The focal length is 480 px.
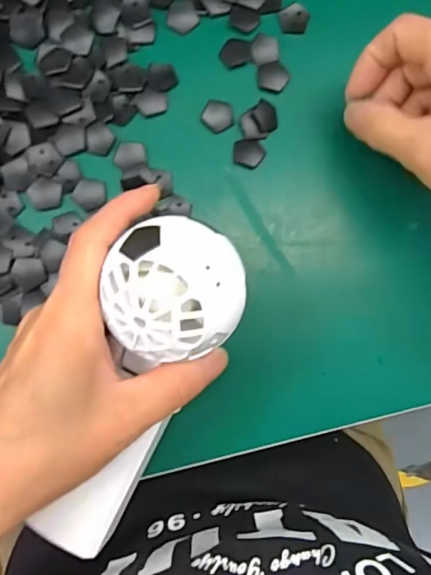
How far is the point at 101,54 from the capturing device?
275 mm

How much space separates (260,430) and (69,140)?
0.20m

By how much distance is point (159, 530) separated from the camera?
26.5 centimetres

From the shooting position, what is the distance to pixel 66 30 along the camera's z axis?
27.6cm

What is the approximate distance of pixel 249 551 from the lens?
0.20 m

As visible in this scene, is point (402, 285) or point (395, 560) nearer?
point (395, 560)

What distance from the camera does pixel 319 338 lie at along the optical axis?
279 mm

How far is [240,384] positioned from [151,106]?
0.559 feet

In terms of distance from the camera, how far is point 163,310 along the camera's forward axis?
18.6 cm

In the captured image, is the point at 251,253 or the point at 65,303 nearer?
the point at 65,303

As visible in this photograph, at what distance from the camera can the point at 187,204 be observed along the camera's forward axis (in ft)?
0.91

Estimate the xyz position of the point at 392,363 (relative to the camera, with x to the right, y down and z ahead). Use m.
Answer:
(0.104, 0.045, 0.279)

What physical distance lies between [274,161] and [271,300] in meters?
0.08

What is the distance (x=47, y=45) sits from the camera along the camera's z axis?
0.28 m

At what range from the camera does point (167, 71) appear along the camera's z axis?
0.914 feet

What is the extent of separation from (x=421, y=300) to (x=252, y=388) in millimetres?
114

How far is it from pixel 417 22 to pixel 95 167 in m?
0.18

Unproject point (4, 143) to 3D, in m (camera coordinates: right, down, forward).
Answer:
(-0.118, -0.081, 0.267)

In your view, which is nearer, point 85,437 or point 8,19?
point 85,437

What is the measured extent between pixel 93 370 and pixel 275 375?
0.12 meters

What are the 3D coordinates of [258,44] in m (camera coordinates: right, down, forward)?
(0.026, -0.147, 0.281)
